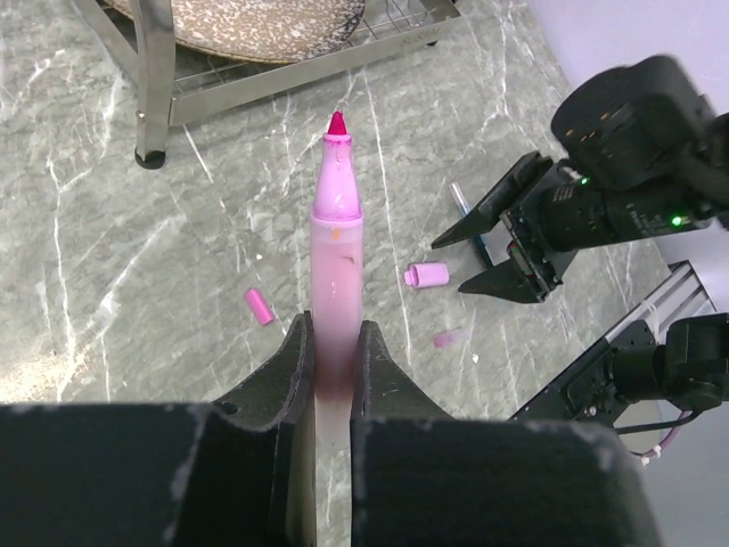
How far away from the viewer does pixel [617, 353] sit? No need to be exact.
=> 541 millimetres
Pixel [579, 358] is how far from the camera? No need to be exact.
=> 539 millimetres
which is deeper the wide pale pink pen at [336, 222] or pixel [104, 166]
=> Pixel [104, 166]
Find the depth of pixel [371, 388]. No need to be exact.
=> 87 millimetres
What's the depth of pixel [203, 339] in this frame? No need to be exact.
=> 351 millimetres
Pixel [482, 384] or pixel [105, 60], farther from camera?
=> Pixel [482, 384]
